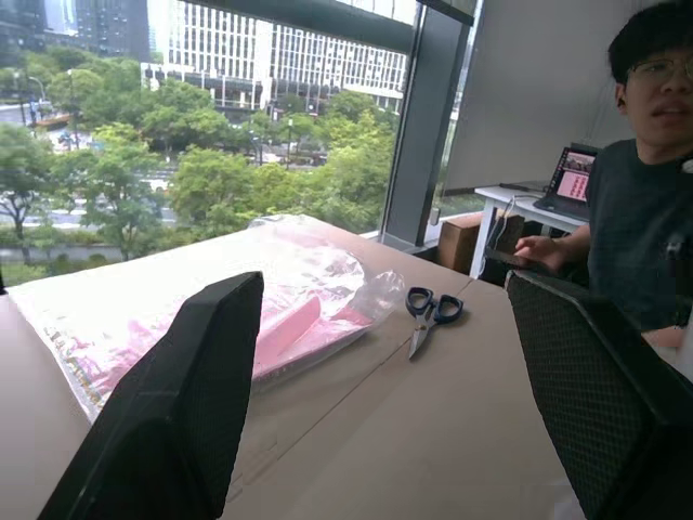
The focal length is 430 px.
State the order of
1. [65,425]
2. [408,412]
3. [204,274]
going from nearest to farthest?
[65,425] < [408,412] < [204,274]

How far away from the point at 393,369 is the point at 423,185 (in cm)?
91.7

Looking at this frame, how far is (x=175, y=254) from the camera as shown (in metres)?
0.585

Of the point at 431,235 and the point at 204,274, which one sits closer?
the point at 204,274

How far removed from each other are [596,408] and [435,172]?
4.122 feet

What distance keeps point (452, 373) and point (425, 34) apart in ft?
3.441

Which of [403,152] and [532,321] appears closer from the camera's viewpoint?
[532,321]

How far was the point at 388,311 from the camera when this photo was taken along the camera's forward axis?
0.535 m

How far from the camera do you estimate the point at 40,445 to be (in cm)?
29.5

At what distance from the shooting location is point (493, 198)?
1246mm

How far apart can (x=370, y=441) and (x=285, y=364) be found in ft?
0.344

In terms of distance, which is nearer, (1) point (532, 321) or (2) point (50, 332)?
(1) point (532, 321)

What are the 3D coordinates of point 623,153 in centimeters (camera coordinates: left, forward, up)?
(-56.4, 89.8, 21.9)

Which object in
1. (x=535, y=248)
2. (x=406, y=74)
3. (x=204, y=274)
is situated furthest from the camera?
(x=406, y=74)

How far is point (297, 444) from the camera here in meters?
0.338

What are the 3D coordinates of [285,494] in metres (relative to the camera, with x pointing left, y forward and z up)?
(0.044, 0.295, -0.161)

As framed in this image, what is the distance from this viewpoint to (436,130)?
4.030 ft

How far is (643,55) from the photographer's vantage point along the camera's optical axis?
0.774 m

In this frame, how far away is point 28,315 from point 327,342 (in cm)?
28.7

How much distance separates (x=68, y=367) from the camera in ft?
1.172

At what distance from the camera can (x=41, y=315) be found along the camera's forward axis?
414 millimetres

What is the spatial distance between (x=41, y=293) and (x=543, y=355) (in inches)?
20.10

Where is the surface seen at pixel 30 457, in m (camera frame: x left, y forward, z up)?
(0.212, 0.288, -0.132)
